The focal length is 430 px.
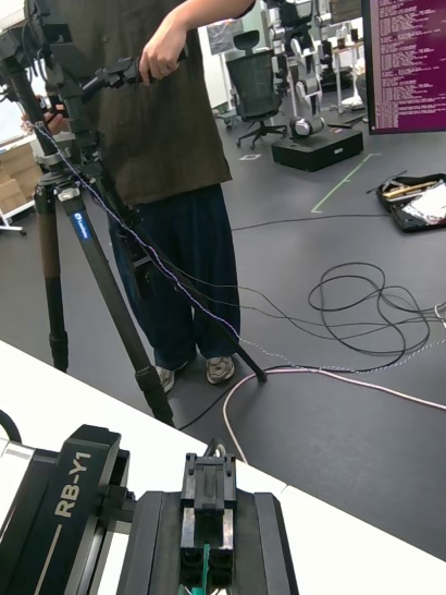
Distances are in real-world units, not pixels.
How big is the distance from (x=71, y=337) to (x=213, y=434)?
121.9cm

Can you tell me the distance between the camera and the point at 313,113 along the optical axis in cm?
439.5

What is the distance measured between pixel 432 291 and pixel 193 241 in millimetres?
1255

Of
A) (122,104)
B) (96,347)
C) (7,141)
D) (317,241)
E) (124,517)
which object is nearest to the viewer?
(124,517)

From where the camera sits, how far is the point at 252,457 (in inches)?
58.33

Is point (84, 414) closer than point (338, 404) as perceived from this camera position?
Yes

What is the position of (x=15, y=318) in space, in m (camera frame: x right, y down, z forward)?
(-1.373, 0.140, 2.794)

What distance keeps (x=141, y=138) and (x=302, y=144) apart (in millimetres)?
3137

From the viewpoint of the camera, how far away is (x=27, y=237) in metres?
4.25

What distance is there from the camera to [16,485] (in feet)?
0.43

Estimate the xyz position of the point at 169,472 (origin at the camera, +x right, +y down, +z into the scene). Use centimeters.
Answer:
(-7.1, 23.1, 56.3)

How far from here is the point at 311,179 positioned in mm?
3735

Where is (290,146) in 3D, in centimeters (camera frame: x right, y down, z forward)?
(64.1, -142.5, 404.6)

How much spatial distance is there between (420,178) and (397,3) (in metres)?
1.83

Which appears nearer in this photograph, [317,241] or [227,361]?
[227,361]

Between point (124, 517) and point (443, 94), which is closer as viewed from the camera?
point (124, 517)

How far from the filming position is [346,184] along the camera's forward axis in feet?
11.27

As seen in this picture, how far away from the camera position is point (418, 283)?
2104 mm

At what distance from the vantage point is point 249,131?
5575 mm

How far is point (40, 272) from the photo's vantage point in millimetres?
3364

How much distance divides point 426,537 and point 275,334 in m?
1.06

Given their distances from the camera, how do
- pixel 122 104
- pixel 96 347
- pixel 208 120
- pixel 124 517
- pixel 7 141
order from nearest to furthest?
1. pixel 124 517
2. pixel 122 104
3. pixel 208 120
4. pixel 96 347
5. pixel 7 141

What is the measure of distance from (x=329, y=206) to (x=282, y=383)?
181.7 centimetres
